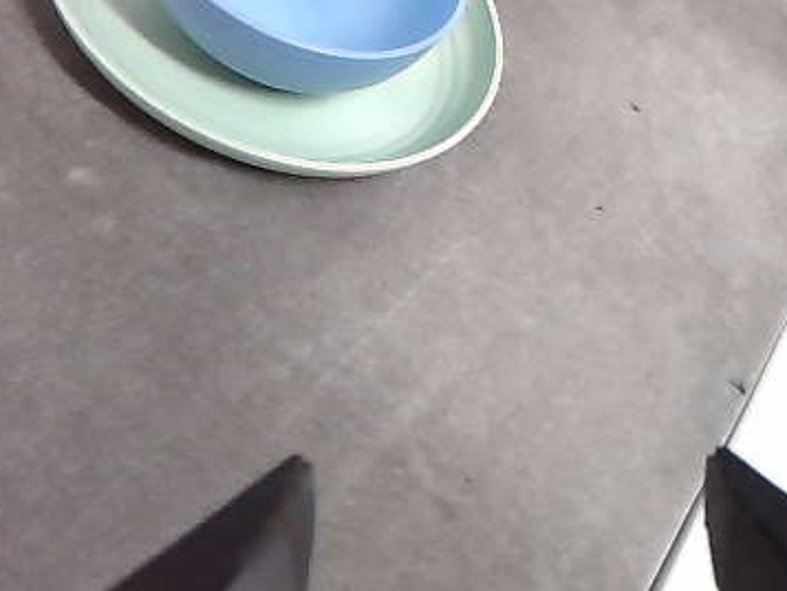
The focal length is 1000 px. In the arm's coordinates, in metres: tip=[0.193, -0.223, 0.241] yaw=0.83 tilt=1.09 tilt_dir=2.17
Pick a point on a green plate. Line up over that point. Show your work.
Green plate: at (404, 120)
Going straight down, the gripper lands: below the image
Error right in the image ≈ 0.034 m
Error up in the image ≈ 0.272 m
Image right, in the arm's axes = (cos(yaw), sin(yaw)) = (cos(0.83), sin(0.83)) = (0.675, 0.738)
Image up, in the arm's axes = (-sin(yaw), cos(yaw)) = (-0.738, 0.675)
Move = error right × image right + error up × image up = 0.034 × (0.675, 0.738) + 0.272 × (-0.738, 0.675) = (-0.178, 0.209) m
Target = tip + move = (0.193, -0.223) + (-0.178, 0.209) = (0.015, -0.014) m
Distance to move = √((-0.178)² + 0.209²) = 0.275 m
Lined up before moving (within 0.02 m)? 0.275 ≥ 0.02, so no
